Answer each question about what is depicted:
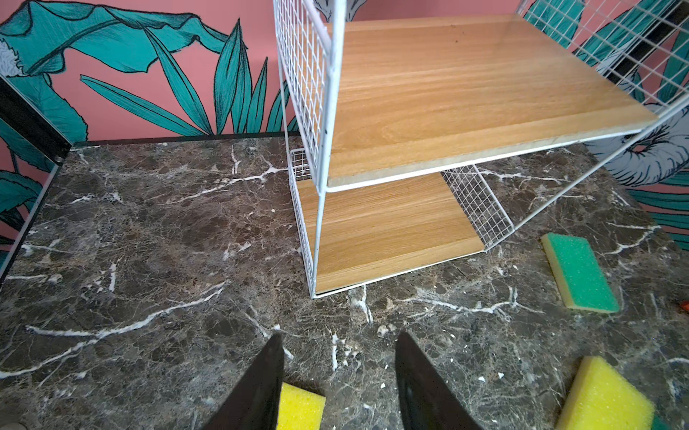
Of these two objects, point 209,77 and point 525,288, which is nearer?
point 525,288

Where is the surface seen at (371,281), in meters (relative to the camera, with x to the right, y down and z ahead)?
(0.051, 0.104, 0.363)

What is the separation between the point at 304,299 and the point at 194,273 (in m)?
0.164

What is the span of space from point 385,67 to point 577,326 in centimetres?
45.3

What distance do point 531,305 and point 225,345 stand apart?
0.450 meters

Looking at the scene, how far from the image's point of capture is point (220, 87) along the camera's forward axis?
1.467 ft

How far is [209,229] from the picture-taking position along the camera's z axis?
390mm

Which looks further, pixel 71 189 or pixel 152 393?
pixel 71 189

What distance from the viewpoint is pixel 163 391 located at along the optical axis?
0.922 ft

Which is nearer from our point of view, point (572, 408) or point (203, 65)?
point (572, 408)

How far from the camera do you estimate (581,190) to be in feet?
1.686

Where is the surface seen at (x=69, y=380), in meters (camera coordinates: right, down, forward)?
(-0.309, 0.187, 0.278)

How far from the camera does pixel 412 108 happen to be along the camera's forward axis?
0.188 m

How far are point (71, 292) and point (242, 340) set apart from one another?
241mm

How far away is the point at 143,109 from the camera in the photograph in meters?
0.450

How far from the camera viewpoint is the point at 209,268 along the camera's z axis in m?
0.358

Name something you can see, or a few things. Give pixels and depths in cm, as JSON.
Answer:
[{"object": "yellow sponge", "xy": [300, 407], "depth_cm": 26.9}]

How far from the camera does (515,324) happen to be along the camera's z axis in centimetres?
35.7
